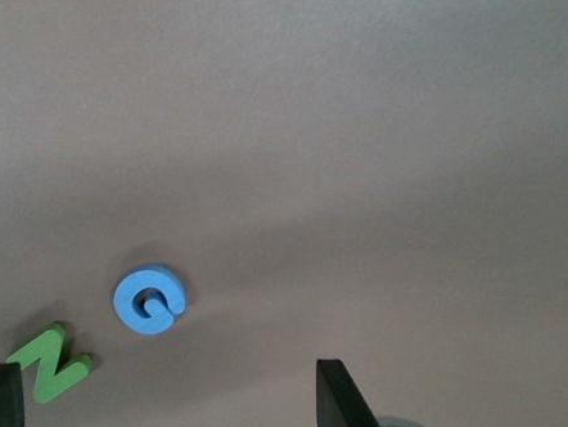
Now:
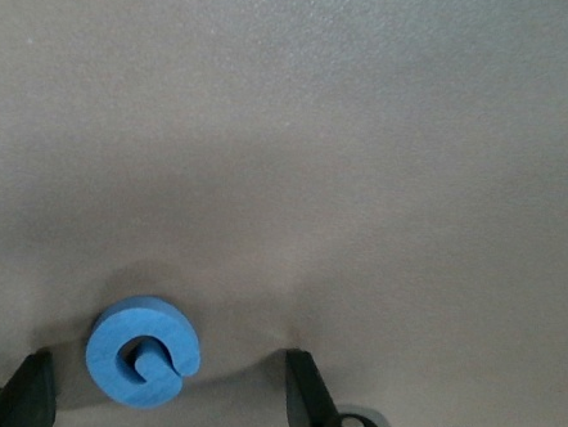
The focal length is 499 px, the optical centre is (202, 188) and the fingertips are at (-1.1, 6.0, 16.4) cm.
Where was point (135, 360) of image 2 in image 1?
[144, 303]
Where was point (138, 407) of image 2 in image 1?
[146, 333]
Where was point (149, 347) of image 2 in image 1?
[153, 295]
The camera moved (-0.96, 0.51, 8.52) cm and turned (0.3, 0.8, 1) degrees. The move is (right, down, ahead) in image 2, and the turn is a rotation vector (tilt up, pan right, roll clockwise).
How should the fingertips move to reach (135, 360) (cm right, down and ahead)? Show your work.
In image 1: (144, 303)
Lens distortion: small
Without the rotation = (144, 303) rotated by (-0.3, -0.8, -1) degrees = (139, 307)
Shift in y = 307 - 360 = -53 px
Pixels from centre = 307 - 188 = 119 px
Depth = (focal length · move down - pixels from centre · move ahead) / shift = (499 · 0.51 - 119 · 8.52) / (-53) = (254.49 - 1013.88) / (-53) = -759.39 / (-53) = 14.3 cm
Right of the camera = (x - centre x) · depth / focal length = (135 - 202) · 14.3 / 499 = -1.9 cm
Down from the camera = (y - centre y) · depth / focal length = (360 - 188) · 14.3 / 499 = 4.9 cm
From the fingertips = (right, down, depth) - fingertips = (-1.9, 4.9, 14.3) - (-1.1, 6.0, 16.4) = (-0.8, -1.1, -2.1) cm
Would the fingertips close on that exact spot? maybe
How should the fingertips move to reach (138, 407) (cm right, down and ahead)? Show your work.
In image 1: (146, 333)
Lens distortion: small
Without the rotation = (146, 333) rotated by (-0.3, -0.8, -1) degrees = (141, 337)
Shift in y = 337 - 407 = -70 px
Pixels from centre = 337 - 188 = 149 px
Depth = (focal length · move down - pixels from centre · move ahead) / shift = (499 · 0.51 - 149 · 8.52) / (-70) = (254.49 - 1269.48) / (-70) = -1014.99 / (-70) = 14.5 cm
Right of the camera = (x - centre x) · depth / focal length = (138 - 202) · 14.5 / 499 = -1.9 cm
Down from the camera = (y - centre y) · depth / focal length = (407 - 188) · 14.5 / 499 = 6.4 cm
From the fingertips = (right, down, depth) - fingertips = (-1.9, 6.4, 14.5) - (-1.1, 6.0, 16.4) = (-0.8, 0.4, -1.9) cm
Would the fingertips close on that exact spot? yes
